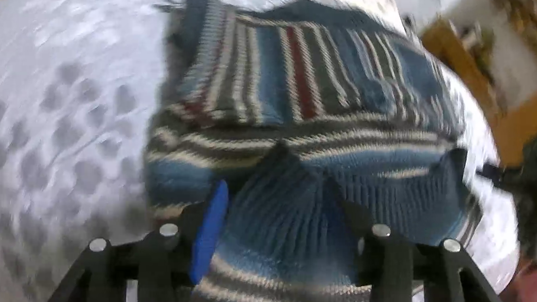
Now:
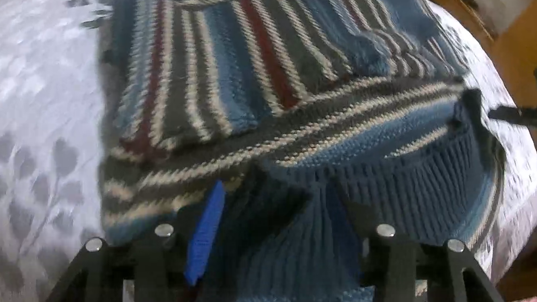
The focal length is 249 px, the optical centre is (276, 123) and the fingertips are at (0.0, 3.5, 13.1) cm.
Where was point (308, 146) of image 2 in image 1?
[315, 150]
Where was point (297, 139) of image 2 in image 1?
[308, 143]
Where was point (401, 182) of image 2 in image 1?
[381, 196]
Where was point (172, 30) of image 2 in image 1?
[231, 36]
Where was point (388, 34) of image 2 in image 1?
[396, 83]
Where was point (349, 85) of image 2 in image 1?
[356, 114]
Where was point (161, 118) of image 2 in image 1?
[215, 95]
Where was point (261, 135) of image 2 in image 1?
[281, 133]
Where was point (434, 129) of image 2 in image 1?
[417, 167]
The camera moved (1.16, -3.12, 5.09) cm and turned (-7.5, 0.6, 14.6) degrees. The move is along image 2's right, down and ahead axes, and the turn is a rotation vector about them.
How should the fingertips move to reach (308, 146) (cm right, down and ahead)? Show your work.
In image 1: (315, 150)
Lens distortion: small
Corrected for the turn = (315, 150) rotated by (7.5, -0.6, -14.6) degrees = (314, 107)
Disparity in y = 107 - 146 = -39 px
Pixels from centre = 107 - 123 = -16 px
Depth = (focal length * move down - pixels from centre * move ahead) / disparity = (249 * (-3.12) - (-16) * 5.09) / (-39) = (-776.88 - (-81.44)) / (-39) = -695.44 / (-39) = 17.8 cm
Right of the camera = (x - centre x) * depth / focal length = (308 - 276) * 17.8 / 249 = 2.3 cm
Down from the camera = (y - centre y) * depth / focal length = (146 - 123) * 17.8 / 249 = 1.6 cm
From the fingertips = (right, down, depth) - fingertips = (2.3, 1.6, 17.8) - (0.0, 3.5, 13.1) = (2.3, -1.9, 4.7) cm
Would the fingertips close on that exact spot? no
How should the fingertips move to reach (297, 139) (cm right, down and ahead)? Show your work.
In image 1: (308, 143)
Lens distortion: small
Corrected for the turn = (308, 143) rotated by (7.5, -0.6, -14.6) degrees = (305, 102)
Disparity in y = 102 - 139 = -37 px
Pixels from centre = 102 - 123 = -21 px
Depth = (focal length * move down - pixels from centre * move ahead) / disparity = (249 * (-3.12) - (-21) * 5.09) / (-37) = (-776.88 - (-106.89)) / (-37) = -669.99 / (-37) = 18.1 cm
Right of the camera = (x - centre x) * depth / focal length = (297 - 276) * 18.1 / 249 = 1.5 cm
Down from the camera = (y - centre y) * depth / focal length = (139 - 123) * 18.1 / 249 = 1.2 cm
From the fingertips = (right, down, depth) - fingertips = (1.5, 1.2, 18.1) - (0.0, 3.5, 13.1) = (1.5, -2.3, 5.0) cm
Would the fingertips close on that exact spot? no
